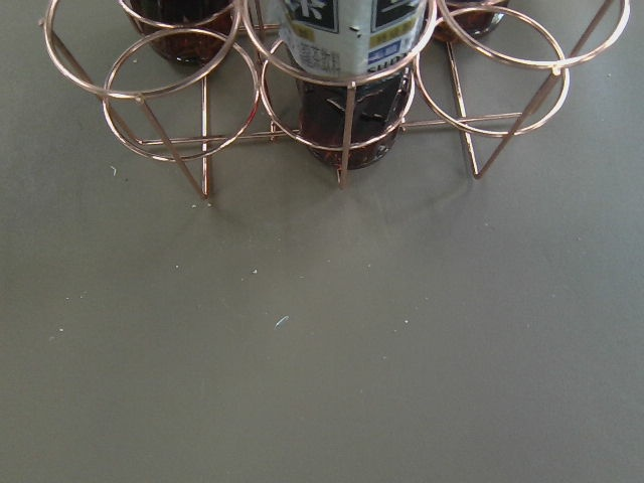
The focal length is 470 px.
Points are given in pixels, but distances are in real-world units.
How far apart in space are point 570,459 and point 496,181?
0.171m

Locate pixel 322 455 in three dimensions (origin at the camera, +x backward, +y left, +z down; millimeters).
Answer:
(-263, 0, 118)

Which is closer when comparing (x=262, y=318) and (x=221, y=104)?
(x=262, y=318)

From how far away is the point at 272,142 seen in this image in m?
0.318

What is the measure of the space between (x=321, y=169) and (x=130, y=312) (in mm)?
151

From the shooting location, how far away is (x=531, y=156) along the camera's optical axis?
31.5 cm

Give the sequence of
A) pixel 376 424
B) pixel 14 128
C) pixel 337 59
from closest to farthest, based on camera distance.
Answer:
1. pixel 337 59
2. pixel 376 424
3. pixel 14 128

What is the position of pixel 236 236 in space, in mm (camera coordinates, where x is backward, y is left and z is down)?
(-299, 55, -5)

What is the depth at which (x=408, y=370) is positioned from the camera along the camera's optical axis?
0.276 meters

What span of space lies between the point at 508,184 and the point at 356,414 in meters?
0.176

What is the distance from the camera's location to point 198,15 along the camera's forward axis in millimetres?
281

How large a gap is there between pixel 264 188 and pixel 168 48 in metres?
0.117

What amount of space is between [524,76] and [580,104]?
4.2 cm

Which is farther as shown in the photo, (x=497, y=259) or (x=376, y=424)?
(x=497, y=259)

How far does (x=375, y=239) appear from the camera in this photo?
298 millimetres

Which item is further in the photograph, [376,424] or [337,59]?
[376,424]

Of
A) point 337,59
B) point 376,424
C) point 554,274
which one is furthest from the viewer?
point 554,274

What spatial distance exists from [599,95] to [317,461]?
1.010ft

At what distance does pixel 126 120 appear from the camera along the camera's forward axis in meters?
0.323

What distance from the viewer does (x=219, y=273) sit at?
0.959 feet

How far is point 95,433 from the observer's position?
0.267 m

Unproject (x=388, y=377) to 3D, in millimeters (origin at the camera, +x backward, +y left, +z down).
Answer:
(-275, -39, 78)

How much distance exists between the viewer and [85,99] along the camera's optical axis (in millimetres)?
328
